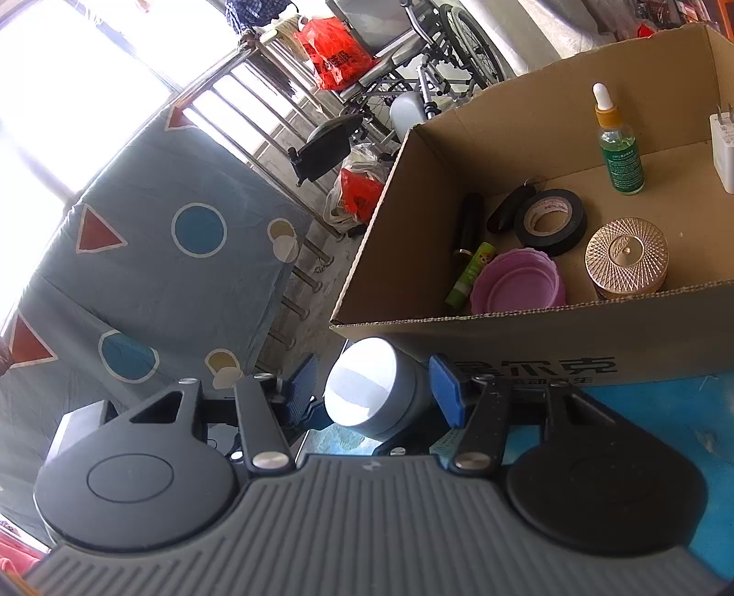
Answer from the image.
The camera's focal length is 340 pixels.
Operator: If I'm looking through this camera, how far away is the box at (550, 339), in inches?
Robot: Its depth is about 5.6in.
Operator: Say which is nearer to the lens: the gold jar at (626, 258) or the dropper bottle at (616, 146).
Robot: The gold jar is the nearer one.
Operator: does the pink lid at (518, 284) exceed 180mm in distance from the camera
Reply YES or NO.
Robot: YES
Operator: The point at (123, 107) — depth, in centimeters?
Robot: Somewhere near 117.3cm.
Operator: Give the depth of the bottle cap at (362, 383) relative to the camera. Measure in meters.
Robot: Roughly 0.179m from the viewpoint.
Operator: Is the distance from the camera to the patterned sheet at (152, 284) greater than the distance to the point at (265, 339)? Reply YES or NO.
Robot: NO
